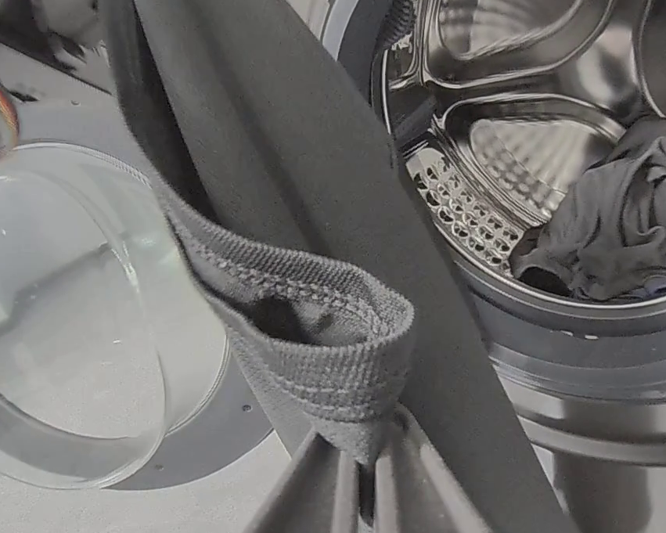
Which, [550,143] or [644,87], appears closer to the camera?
[644,87]

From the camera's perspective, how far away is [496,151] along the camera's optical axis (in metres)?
0.506

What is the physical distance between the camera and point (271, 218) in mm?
113

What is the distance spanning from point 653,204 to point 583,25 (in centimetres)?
21.6

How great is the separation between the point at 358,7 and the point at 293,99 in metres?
0.135

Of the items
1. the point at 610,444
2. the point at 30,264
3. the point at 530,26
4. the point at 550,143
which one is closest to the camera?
the point at 610,444

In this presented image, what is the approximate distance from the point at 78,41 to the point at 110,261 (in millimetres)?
221

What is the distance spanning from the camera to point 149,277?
13.04 inches

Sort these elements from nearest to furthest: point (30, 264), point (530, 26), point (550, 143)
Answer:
point (30, 264), point (530, 26), point (550, 143)

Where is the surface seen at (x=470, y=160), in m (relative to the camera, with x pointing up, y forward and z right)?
(0.147, 0.540, 0.195)

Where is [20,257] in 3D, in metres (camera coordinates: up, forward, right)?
(-0.002, 0.308, -0.272)

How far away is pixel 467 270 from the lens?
353 mm

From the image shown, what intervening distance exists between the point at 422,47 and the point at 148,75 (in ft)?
1.568

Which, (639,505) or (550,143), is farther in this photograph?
(550,143)

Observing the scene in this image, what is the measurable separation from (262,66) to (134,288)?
0.271 m

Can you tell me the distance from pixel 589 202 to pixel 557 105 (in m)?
0.172

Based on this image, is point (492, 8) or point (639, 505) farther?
point (492, 8)

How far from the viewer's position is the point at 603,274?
282 mm

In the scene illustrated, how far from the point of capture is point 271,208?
11.4cm

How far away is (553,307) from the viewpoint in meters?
0.307

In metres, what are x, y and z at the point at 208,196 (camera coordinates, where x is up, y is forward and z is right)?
(0.019, 0.112, -0.035)

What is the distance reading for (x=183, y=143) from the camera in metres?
0.114

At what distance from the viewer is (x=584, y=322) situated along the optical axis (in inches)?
11.18
